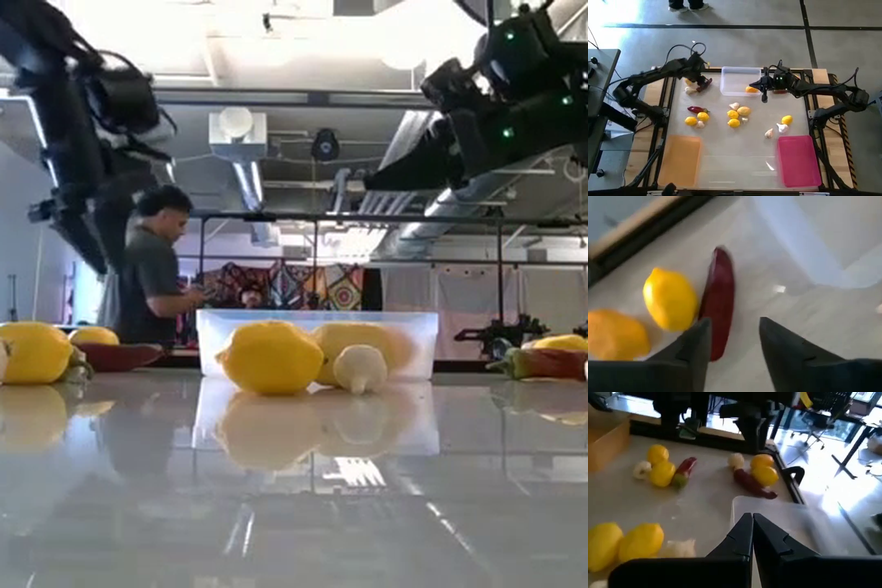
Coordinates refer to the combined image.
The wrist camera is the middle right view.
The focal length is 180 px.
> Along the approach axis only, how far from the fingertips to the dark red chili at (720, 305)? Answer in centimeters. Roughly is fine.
7 centimeters.
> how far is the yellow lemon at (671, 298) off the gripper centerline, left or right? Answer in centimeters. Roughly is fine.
Left 6 centimeters.
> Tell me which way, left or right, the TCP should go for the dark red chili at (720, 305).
Left.
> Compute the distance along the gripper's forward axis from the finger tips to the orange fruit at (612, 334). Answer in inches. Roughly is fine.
2 inches.
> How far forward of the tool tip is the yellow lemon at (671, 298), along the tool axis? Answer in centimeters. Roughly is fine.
6 centimeters.
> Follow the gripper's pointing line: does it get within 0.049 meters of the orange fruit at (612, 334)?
Nope.
